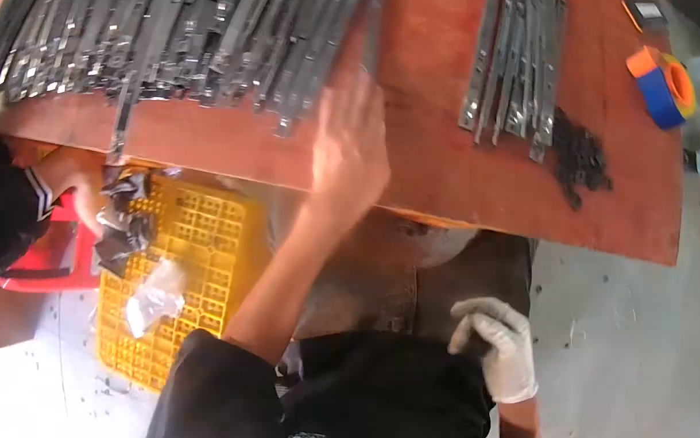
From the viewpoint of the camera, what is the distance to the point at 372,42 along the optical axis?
1.380 ft

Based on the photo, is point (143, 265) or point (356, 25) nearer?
point (356, 25)

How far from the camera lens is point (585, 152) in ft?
1.362

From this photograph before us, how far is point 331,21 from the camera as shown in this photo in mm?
415

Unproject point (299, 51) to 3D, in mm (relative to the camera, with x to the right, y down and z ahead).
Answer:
(-65, -214, 417)

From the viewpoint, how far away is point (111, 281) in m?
0.791

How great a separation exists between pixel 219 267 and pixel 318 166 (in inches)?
20.61

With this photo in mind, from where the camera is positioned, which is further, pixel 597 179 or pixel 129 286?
pixel 129 286

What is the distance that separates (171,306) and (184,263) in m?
0.113

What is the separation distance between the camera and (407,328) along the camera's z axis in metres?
0.519

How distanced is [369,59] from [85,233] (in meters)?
1.091

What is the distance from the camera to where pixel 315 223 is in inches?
14.40

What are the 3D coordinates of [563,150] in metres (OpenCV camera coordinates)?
(0.295, -0.093, 0.419)

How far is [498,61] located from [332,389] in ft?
1.617

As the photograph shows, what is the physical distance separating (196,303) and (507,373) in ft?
2.336

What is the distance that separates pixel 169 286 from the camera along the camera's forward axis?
80.2 cm

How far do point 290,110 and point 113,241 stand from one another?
2.101 feet

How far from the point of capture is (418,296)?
1.824 ft

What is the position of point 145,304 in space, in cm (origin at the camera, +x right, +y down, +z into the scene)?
(-49.4, 20.9, 73.9)

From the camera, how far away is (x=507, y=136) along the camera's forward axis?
0.418 meters
